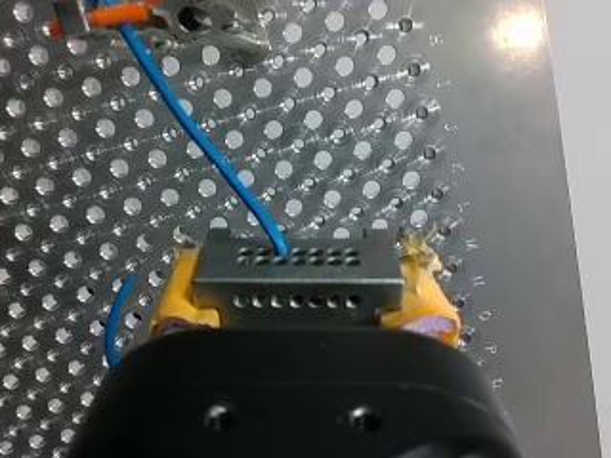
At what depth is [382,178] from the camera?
0.283m

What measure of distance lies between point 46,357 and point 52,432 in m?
0.048

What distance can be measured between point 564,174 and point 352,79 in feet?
0.368

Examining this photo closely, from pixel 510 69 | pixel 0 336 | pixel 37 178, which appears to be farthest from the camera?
pixel 0 336

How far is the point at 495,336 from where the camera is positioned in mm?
304

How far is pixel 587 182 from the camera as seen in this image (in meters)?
0.288

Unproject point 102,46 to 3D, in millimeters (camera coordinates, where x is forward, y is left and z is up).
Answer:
(271, 96, 86)

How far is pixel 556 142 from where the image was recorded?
275mm

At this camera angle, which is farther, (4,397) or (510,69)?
(4,397)

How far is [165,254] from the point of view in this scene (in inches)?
11.79

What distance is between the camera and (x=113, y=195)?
0.290m

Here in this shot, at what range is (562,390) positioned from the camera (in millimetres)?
312

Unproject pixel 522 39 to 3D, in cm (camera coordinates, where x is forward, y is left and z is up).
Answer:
(26.3, -9.8, 8.6)

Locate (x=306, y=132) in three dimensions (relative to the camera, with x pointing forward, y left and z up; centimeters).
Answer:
(27.8, 0.0, 4.7)

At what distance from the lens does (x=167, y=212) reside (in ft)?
0.957

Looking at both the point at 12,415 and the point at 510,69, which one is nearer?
the point at 510,69

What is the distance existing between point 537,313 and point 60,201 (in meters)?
0.253

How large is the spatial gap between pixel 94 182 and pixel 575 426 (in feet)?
0.949

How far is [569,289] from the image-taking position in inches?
11.63

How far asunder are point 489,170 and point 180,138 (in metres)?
0.152

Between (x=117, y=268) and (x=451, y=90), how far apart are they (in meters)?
0.191

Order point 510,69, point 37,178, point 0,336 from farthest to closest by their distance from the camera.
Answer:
1. point 0,336
2. point 37,178
3. point 510,69

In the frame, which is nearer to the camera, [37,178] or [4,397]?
[37,178]
